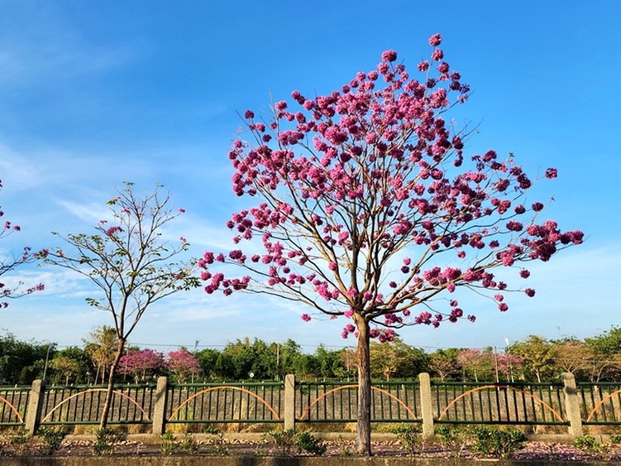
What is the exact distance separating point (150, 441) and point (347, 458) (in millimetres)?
6504

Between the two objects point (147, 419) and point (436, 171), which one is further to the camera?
point (147, 419)

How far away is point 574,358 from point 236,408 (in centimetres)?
2187

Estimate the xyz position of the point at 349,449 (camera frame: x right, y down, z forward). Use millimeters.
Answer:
(731, 4060, 8790)

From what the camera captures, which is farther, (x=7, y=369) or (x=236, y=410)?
(x=7, y=369)

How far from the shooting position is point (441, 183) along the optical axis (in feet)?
25.7

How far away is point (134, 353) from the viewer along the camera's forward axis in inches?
1107

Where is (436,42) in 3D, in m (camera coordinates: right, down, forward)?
(2.05, -3.10, 7.67)

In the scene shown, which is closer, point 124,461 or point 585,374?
point 124,461

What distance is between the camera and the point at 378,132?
7.73m

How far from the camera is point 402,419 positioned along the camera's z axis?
1057 centimetres

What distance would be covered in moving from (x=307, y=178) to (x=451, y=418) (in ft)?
21.8

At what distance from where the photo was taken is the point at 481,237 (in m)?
7.97

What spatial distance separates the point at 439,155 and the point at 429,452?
219 inches

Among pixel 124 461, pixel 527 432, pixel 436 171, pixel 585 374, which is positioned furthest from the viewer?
pixel 585 374

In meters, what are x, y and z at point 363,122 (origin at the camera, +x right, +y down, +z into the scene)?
(0.88, -1.84, 7.85)

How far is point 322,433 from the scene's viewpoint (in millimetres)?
10417

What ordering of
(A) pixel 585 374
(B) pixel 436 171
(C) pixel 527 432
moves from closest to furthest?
(B) pixel 436 171, (C) pixel 527 432, (A) pixel 585 374

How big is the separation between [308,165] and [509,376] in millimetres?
25736

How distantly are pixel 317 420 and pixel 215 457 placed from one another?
5081mm

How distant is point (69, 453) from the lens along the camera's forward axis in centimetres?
881

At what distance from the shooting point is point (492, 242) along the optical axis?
791 centimetres

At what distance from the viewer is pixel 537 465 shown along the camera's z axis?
231 inches
